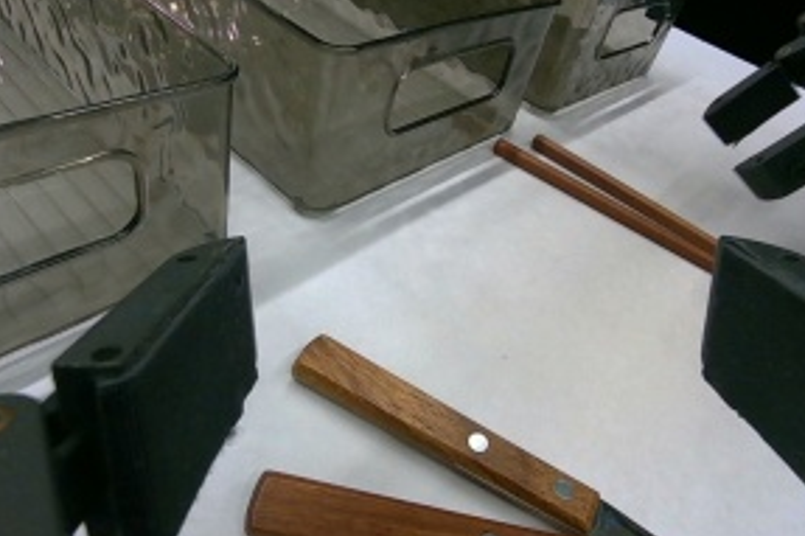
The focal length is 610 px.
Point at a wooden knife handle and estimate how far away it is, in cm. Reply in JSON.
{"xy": [329, 369], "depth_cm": 18.7}
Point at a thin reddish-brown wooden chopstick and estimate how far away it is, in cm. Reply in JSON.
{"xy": [545, 147], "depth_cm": 33.3}
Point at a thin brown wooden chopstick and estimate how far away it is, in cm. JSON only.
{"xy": [697, 253], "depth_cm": 28.9}
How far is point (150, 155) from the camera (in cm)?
17.1
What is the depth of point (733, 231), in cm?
32.1
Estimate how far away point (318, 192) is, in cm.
24.5
